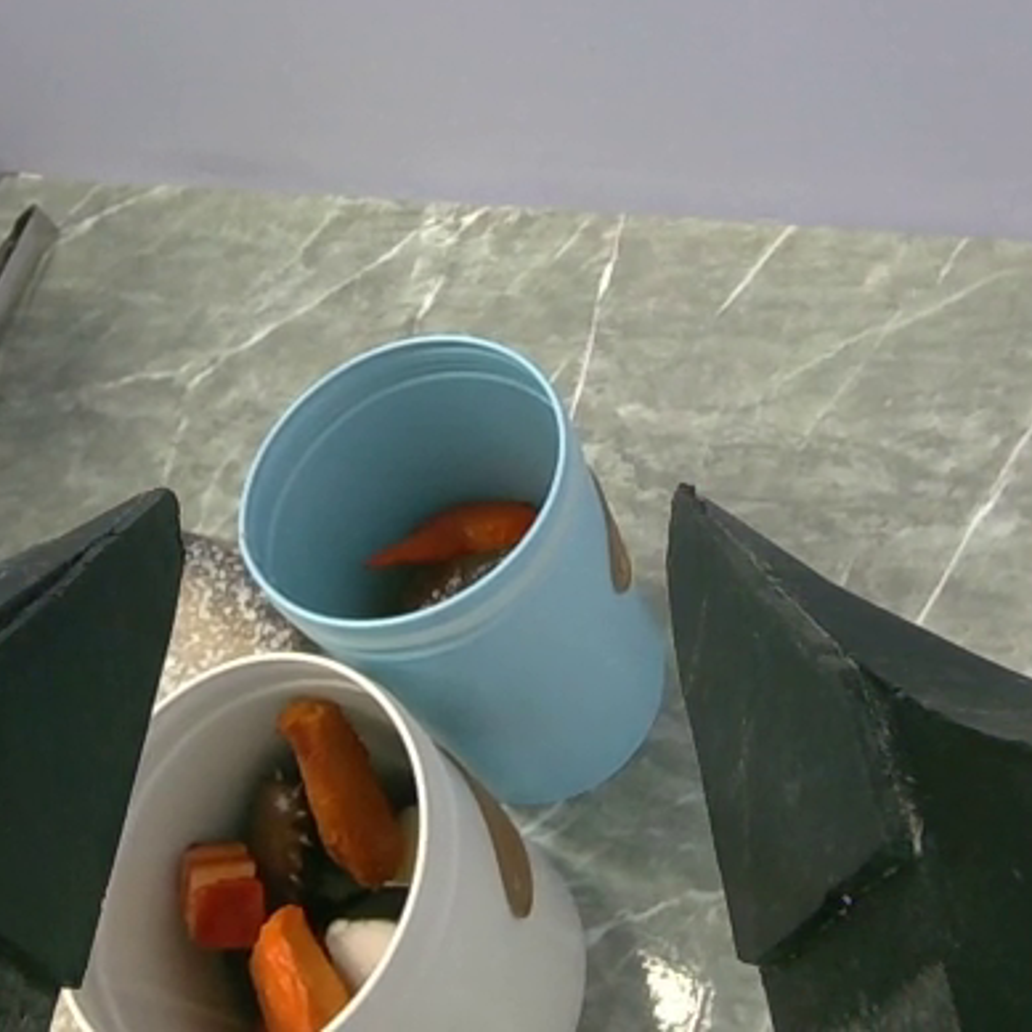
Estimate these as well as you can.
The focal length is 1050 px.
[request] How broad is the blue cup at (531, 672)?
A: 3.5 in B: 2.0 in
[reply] A: 3.5 in
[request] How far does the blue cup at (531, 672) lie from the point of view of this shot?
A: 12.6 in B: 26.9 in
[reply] A: 12.6 in
